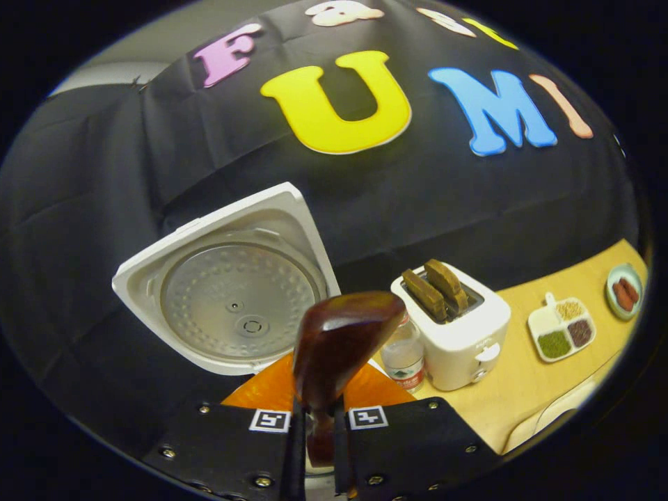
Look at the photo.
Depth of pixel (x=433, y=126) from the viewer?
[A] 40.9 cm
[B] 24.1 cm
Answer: [A] 40.9 cm
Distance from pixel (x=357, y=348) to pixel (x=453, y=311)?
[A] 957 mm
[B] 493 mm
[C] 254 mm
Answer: [C] 254 mm
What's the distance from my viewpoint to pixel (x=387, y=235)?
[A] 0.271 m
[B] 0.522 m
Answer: [B] 0.522 m
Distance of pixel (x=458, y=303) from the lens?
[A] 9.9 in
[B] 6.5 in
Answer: [A] 9.9 in
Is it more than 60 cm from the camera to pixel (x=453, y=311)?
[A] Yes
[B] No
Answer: [B] No
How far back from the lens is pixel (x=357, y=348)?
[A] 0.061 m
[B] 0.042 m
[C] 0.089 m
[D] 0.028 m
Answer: [A] 0.061 m
